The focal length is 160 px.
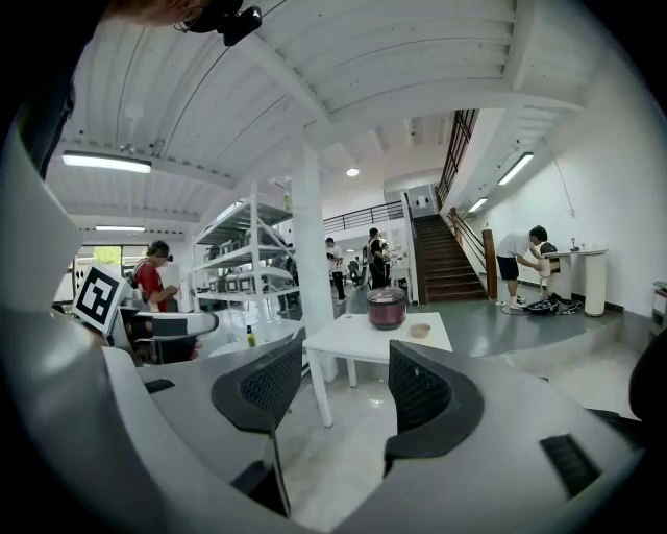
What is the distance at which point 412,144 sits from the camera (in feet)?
18.789

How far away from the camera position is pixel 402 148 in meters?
6.184

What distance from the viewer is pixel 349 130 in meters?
1.402

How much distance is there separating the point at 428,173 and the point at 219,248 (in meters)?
8.219

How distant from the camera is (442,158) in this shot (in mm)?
5567

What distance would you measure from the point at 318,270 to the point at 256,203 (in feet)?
2.721

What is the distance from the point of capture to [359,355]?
710mm

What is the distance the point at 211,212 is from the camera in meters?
2.646

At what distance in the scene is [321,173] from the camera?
7293 millimetres

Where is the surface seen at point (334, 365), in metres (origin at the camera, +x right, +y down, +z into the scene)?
(-0.073, 1.056, 1.493)

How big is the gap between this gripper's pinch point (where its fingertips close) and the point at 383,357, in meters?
0.698

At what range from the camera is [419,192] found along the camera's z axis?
23.055 ft

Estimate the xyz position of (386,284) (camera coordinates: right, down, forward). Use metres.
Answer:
(0.946, 0.396, 3.211)

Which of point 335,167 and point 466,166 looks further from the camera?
point 335,167

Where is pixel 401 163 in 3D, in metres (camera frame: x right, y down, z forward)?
(2.876, -4.834, 6.423)

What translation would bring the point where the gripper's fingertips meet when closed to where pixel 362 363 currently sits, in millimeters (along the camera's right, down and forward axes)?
(257, 1105, 1566)

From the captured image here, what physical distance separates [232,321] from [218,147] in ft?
7.596

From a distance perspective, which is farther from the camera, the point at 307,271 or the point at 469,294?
the point at 469,294

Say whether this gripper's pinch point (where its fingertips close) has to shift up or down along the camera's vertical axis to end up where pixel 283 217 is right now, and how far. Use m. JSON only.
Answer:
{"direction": "up", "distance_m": 0.623}

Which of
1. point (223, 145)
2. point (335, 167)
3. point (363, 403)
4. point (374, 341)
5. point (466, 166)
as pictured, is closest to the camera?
point (374, 341)

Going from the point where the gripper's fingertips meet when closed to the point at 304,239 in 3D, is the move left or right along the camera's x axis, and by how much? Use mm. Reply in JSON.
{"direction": "left", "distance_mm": 341}

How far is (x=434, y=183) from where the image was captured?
20.153 feet

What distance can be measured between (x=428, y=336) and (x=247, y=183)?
2.809m

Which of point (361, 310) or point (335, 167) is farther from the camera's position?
point (335, 167)

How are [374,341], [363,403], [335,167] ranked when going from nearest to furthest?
[374,341], [363,403], [335,167]

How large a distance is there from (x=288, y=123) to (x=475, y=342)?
10.276ft

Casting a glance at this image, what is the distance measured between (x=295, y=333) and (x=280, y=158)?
2066 millimetres
